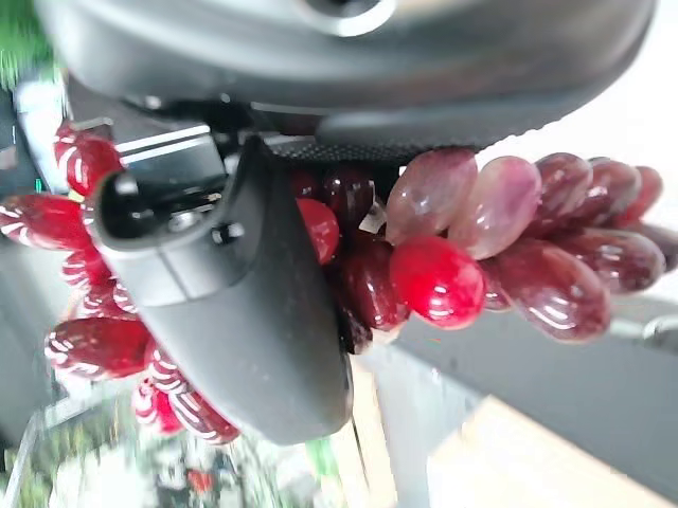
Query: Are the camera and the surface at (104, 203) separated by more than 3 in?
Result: no
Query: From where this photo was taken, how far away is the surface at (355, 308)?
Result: 3.4 in
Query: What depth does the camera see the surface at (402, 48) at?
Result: 1.7 in
